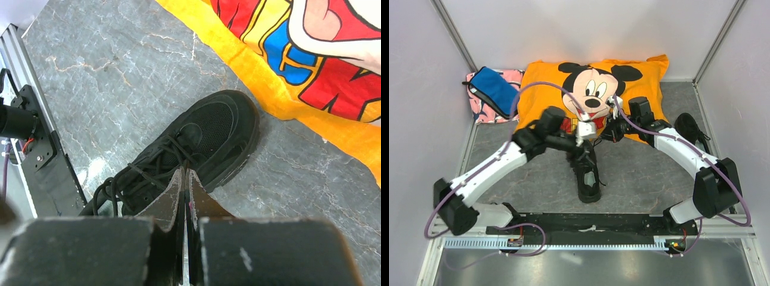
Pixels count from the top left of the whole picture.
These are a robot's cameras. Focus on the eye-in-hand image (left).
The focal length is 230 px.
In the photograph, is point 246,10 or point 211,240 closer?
point 211,240

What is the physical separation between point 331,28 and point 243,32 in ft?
0.331

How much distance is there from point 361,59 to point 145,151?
8.60 inches

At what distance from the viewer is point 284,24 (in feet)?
0.694

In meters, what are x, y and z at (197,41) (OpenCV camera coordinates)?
(0.013, -0.154, 0.350)

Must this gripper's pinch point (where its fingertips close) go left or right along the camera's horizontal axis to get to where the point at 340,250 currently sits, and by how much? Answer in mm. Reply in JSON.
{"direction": "right", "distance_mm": 23}

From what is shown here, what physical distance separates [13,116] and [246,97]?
43.6 cm

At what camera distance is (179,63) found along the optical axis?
0.358 m

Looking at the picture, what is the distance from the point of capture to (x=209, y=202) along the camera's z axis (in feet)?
0.302

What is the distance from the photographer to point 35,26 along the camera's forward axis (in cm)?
54.9

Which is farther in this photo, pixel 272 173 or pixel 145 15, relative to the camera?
pixel 145 15

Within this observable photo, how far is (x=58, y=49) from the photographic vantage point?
49.9 centimetres

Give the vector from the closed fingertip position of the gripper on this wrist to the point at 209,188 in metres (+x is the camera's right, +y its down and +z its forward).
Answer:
(0.026, 0.033, 0.133)

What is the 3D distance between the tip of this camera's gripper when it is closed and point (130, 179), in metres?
0.111

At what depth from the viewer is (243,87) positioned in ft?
1.019

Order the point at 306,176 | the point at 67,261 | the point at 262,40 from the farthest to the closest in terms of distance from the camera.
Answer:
the point at 306,176 > the point at 262,40 > the point at 67,261

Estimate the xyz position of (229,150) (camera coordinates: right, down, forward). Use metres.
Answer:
(0.043, 0.007, 0.251)

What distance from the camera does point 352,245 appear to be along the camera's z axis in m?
0.239

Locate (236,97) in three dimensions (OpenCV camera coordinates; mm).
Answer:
(51, -49, 251)

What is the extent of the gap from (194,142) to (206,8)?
192 millimetres

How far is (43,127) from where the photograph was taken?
0.467 metres

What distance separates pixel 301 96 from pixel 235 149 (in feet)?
0.277

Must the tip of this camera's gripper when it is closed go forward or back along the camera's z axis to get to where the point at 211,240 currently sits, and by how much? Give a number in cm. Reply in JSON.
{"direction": "back", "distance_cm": 11.5}

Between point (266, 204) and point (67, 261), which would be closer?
point (67, 261)

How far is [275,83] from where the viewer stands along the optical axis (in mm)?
263

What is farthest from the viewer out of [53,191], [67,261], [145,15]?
[53,191]

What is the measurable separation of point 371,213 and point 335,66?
0.524ft
